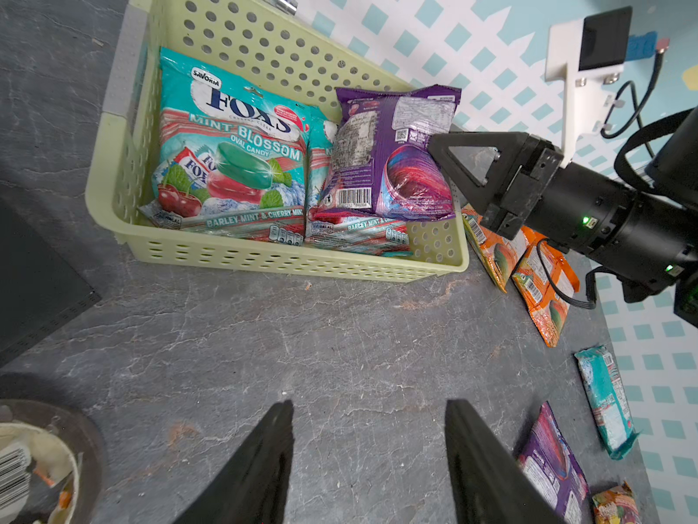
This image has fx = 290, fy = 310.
the purple candy bag seen at x=388, y=149 camera depth:
26 cm
pixel x=644, y=457 z-depth:
59 cm
viewer distance to pixel x=289, y=494:
23 cm
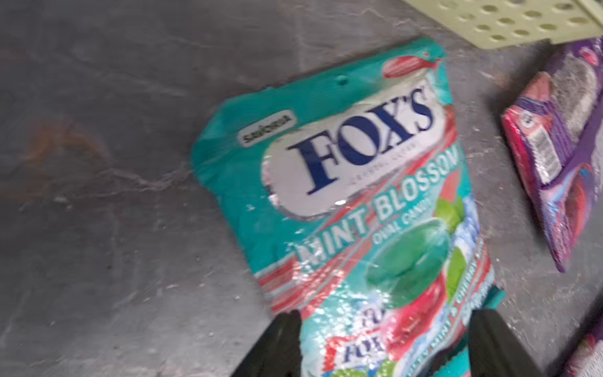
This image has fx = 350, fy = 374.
pixel x=171, y=207 camera depth:
15 cm
pixel x=440, y=246 z-depth:
17 cm
viewer distance to pixel x=561, y=73:
21 cm
